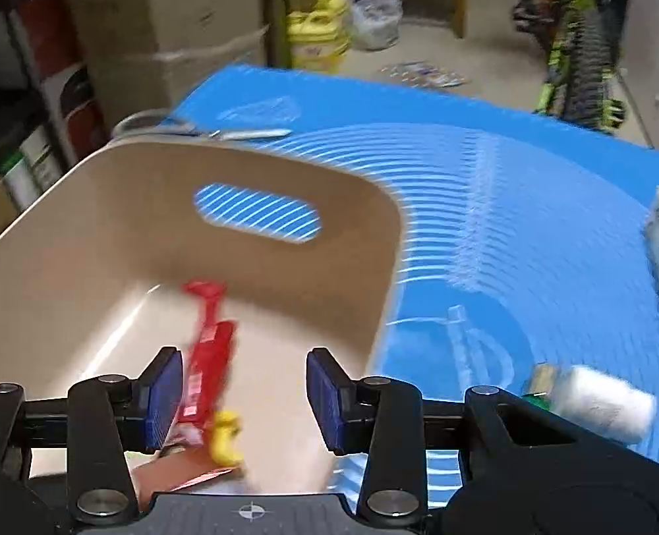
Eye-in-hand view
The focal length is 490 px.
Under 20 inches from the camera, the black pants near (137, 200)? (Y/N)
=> Black pants not visible
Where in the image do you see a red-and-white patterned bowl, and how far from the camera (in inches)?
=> Red-and-white patterned bowl not visible
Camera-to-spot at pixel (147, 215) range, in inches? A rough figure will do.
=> 13
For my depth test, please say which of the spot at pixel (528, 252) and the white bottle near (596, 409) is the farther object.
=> spot at pixel (528, 252)
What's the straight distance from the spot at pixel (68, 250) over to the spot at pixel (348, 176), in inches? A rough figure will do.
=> 7
